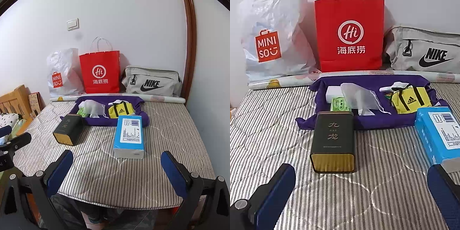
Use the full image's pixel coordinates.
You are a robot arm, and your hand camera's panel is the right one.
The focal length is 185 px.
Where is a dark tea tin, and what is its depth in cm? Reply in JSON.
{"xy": [334, 142], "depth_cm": 32.8}
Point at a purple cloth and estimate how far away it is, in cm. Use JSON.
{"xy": [382, 118], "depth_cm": 42.8}
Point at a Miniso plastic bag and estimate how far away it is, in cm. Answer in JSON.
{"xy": [272, 37], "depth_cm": 48.6}
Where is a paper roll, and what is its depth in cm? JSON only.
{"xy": [448, 79], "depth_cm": 62.7}
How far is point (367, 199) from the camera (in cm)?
30.7
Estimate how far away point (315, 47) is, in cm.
64.3
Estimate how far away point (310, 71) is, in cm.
61.4
